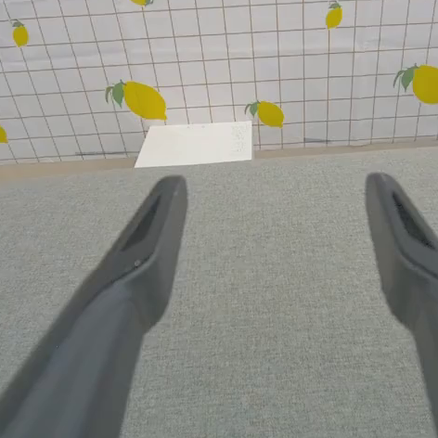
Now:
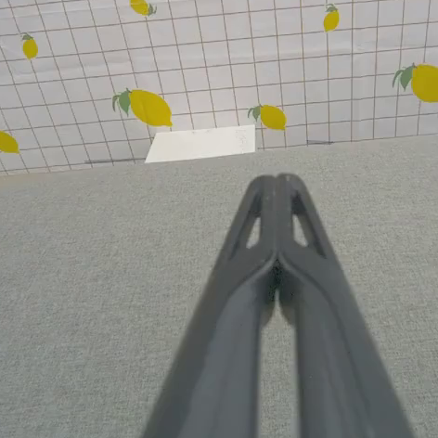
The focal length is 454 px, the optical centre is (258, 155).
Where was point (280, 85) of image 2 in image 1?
[279, 82]
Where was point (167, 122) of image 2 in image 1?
[161, 115]
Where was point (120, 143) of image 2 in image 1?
[112, 135]
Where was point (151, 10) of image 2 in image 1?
[148, 0]
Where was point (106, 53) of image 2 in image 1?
[100, 43]
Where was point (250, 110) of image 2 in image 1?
[247, 106]
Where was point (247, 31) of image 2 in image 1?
[247, 25]
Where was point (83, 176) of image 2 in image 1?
[77, 182]
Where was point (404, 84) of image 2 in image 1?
[404, 85]
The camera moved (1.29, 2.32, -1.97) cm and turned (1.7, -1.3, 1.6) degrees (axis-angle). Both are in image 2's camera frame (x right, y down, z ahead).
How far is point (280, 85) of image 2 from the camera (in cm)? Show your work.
In image 1: (279, 82)
Lens distortion: small
With the camera's turn undone = (279, 82) rotated by (-1.7, 1.3, -1.6) degrees = (287, 95)
Parallax in y = 95 - 85 = 10 px
Pixels from centre = 95 - 155 = -60 px
Depth = (focal length * move down - pixels from centre * move ahead) / parallax = (454 * 2.32 - (-60) * (-1.97)) / 10 = (1053.28 - 118.2) / 10 = 935.08 / 10 = 93.5 cm
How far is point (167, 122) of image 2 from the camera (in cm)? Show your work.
In image 1: (161, 115)
Lens distortion: small
With the camera's turn undone = (161, 115) rotated by (-1.7, 1.3, -1.6) degrees = (171, 131)
Parallax in y = 131 - 122 = 9 px, too small to triangulate
Estimated depth ~ 99.1 cm
